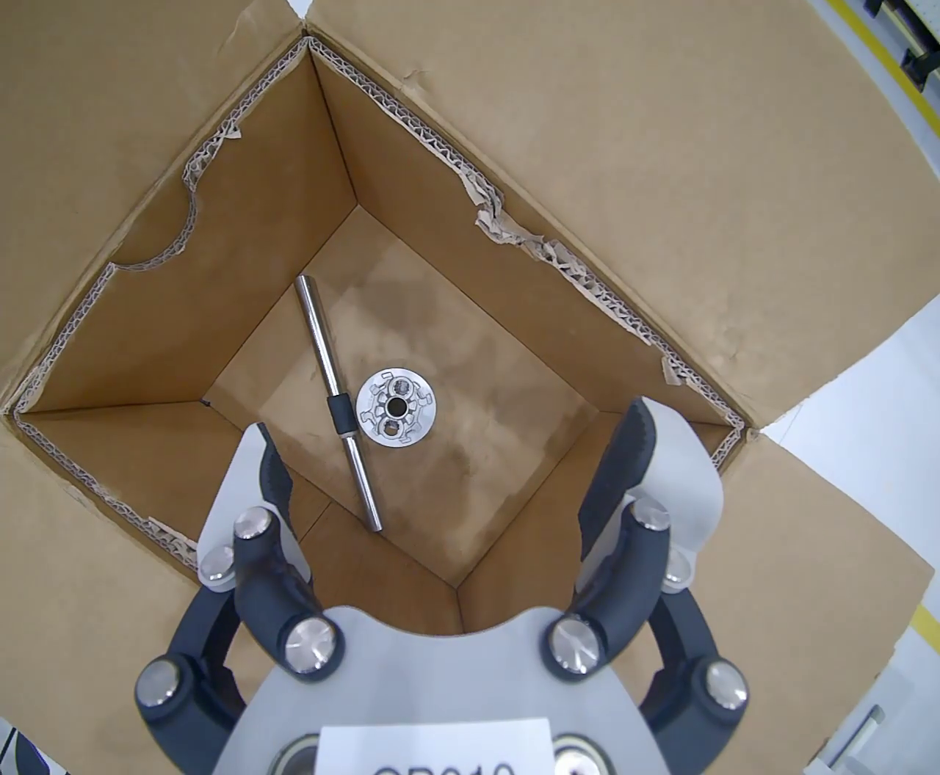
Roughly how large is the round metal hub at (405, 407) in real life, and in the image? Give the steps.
Real size ~ 6.0 cm
Opposite edges: (356, 407), (435, 407)
Size in the image = 435 - 356 = 79 px
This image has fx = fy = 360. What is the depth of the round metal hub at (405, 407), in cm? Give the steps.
Distance from the camera = focal length * real size / size in the image = 360 * 6.0 / 79 = 27.3 cm
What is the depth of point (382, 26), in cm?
13.9
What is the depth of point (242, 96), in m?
0.15
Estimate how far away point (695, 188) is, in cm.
13.7
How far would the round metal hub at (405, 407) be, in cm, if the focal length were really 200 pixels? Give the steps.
Distance from the camera = focal length * real size / size in the image = 200 * 6.0 / 79 = 15.2 cm
